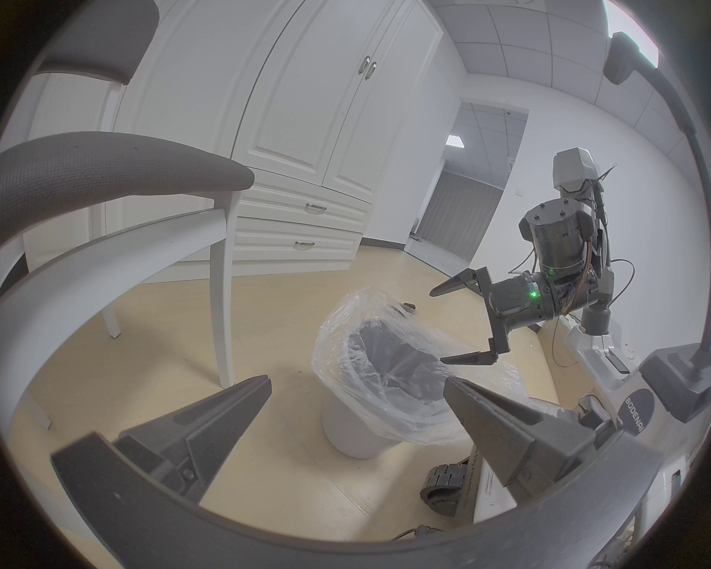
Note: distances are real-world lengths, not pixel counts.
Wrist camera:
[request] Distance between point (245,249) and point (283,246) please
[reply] Approximately 0.169 metres.
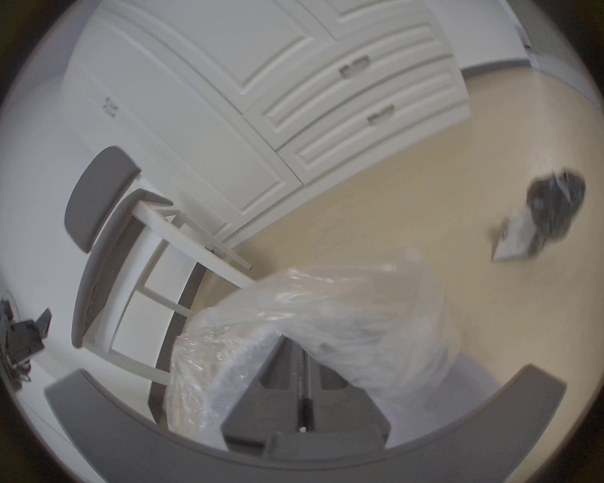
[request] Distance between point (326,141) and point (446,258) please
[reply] Approximately 0.524 metres.
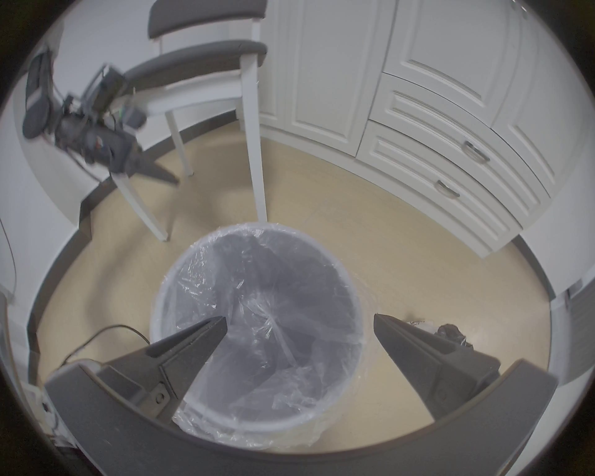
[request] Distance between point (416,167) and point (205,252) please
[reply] Approximately 0.716 metres.
